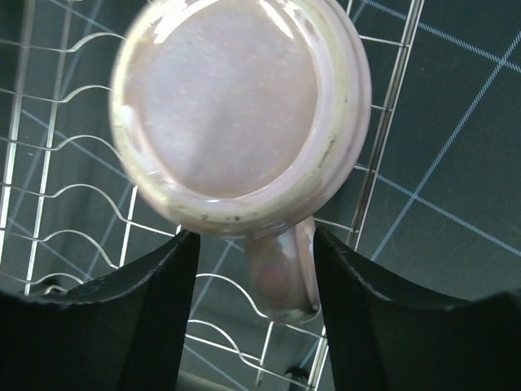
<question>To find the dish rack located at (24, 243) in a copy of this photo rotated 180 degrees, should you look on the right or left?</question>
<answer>right</answer>
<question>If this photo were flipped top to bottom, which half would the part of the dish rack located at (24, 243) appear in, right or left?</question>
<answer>left</answer>
